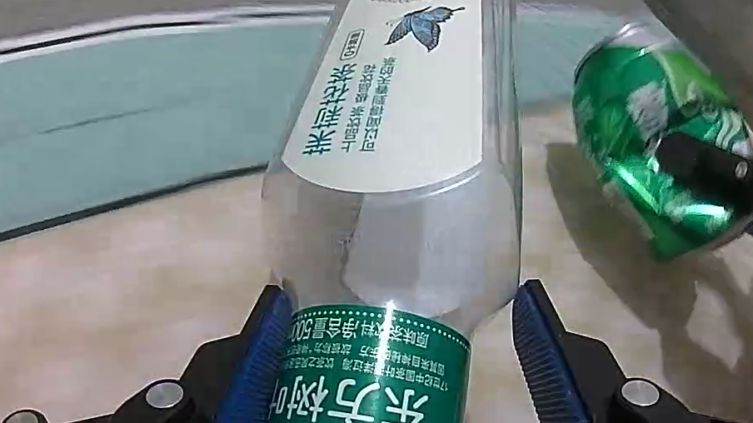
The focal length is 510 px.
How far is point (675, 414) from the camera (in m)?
0.066
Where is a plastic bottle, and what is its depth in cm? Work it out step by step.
Position in the image: (391, 191)
Edges: (271, 256), (518, 268)
Apparent size = √((518 - 271)² + (268 - 256)²) = 247 px
True size ≈ 5.8 cm
Depth = focal length · true size / apparent size = 510 · 5.8 / 247 = 12.0 cm
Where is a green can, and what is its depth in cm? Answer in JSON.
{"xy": [641, 90], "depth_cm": 21.2}
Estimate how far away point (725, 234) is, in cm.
20.1
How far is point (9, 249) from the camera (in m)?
0.122
